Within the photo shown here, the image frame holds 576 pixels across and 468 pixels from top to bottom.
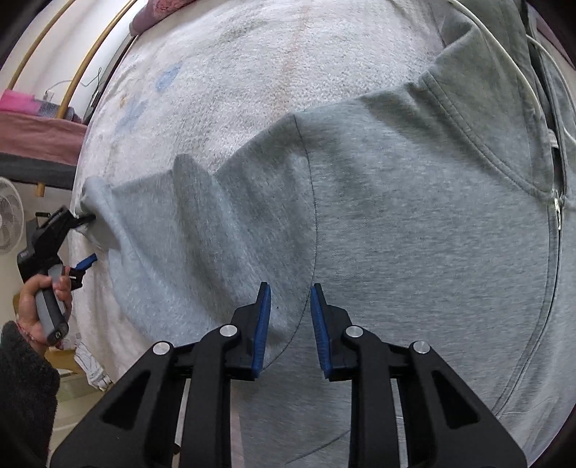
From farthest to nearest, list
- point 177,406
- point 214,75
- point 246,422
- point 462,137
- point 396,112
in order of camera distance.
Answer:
point 214,75 > point 246,422 > point 396,112 > point 462,137 > point 177,406

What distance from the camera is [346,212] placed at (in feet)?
0.426

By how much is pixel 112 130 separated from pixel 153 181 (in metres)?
0.254

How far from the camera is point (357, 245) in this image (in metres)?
0.126

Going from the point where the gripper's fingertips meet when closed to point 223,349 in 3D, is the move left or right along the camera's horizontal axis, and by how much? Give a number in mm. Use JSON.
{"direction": "left", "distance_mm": 22}

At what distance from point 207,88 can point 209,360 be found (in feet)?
0.824

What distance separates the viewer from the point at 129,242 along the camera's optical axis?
19.8 cm

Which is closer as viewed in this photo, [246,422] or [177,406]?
[177,406]

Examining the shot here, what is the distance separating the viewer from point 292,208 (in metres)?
0.142

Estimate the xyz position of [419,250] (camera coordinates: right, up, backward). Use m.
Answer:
(0.077, -0.009, -0.111)

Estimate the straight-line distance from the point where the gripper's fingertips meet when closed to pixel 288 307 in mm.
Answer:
15

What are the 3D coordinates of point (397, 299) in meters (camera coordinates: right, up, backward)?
(0.066, -0.038, -0.114)

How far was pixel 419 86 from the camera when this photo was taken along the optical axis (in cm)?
9.9

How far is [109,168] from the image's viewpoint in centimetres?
27.6

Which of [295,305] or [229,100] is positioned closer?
[295,305]

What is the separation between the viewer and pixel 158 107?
0.762ft

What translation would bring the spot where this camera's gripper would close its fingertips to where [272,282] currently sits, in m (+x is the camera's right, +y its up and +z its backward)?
(-0.010, 0.005, -0.016)

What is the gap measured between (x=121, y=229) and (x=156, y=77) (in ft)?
0.846

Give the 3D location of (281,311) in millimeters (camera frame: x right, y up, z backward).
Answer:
(-3, -50, -140)

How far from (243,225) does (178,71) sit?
0.267m

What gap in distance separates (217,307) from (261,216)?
3.05 inches

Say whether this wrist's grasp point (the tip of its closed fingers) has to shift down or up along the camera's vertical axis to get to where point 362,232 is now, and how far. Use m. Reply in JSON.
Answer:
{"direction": "up", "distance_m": 0.038}

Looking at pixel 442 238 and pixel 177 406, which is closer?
pixel 177 406

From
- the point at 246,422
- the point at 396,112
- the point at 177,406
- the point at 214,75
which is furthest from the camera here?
the point at 214,75

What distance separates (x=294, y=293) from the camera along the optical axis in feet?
0.457

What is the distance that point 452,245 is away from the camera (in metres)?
0.102

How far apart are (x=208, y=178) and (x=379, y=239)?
0.435 feet
